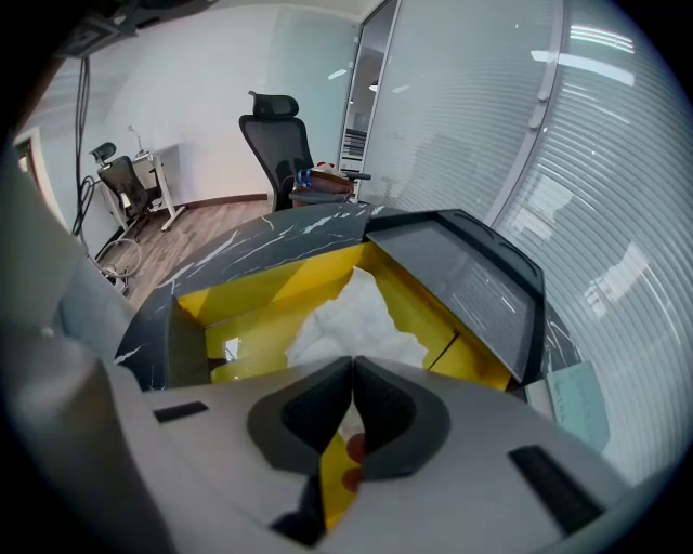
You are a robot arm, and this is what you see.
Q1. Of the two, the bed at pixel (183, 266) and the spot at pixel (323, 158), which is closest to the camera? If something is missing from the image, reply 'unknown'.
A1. unknown

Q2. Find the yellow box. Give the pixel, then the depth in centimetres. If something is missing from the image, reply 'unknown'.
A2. (255, 287), 13.6 centimeters

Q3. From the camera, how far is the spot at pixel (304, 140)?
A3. Approx. 88.4 centimeters.

